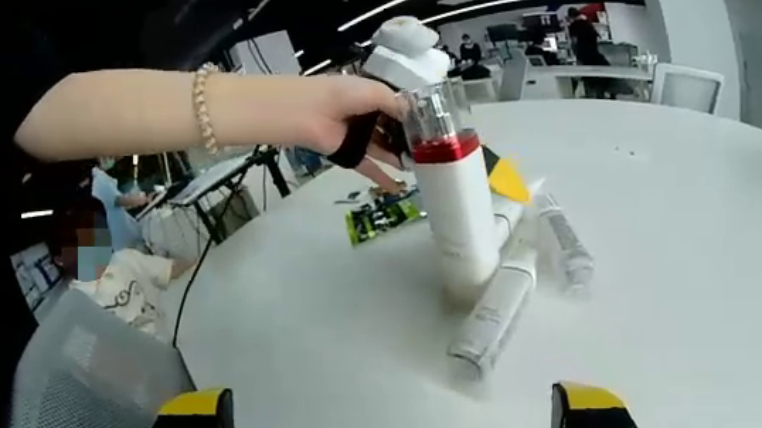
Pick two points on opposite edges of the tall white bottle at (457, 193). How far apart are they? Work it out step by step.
Physical size ≈ 4.5 cm
Edges: (423, 202), (488, 186)
Size in the image = sqrt((488 - 423)^2 + (202 - 186)^2) = 67 px
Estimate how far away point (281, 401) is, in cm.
20.9
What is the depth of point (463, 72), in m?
2.25
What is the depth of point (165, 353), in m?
0.29
